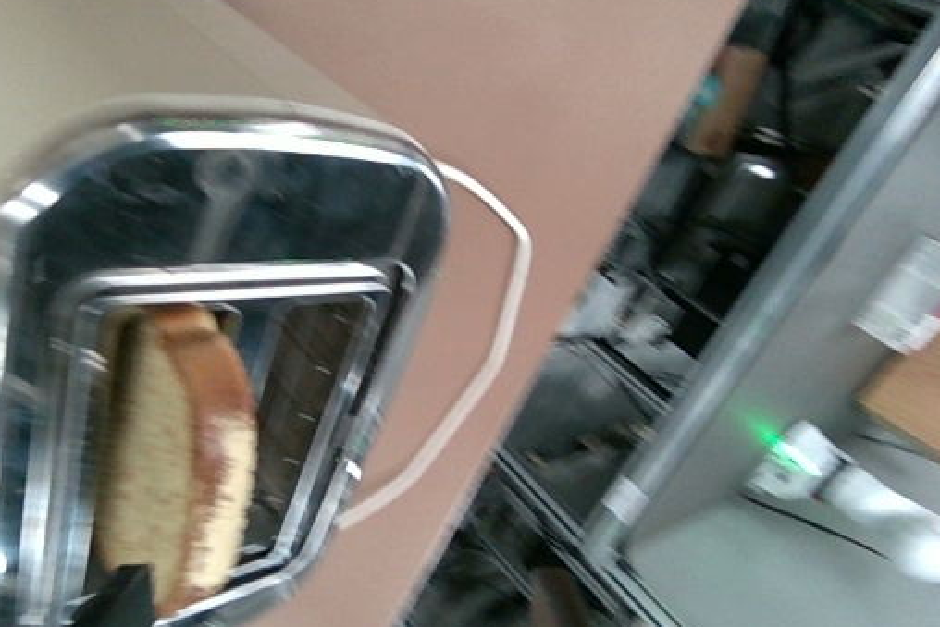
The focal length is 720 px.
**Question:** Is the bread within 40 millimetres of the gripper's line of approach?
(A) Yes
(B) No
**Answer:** B

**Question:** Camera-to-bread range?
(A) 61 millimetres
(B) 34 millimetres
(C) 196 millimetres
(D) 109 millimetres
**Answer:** C

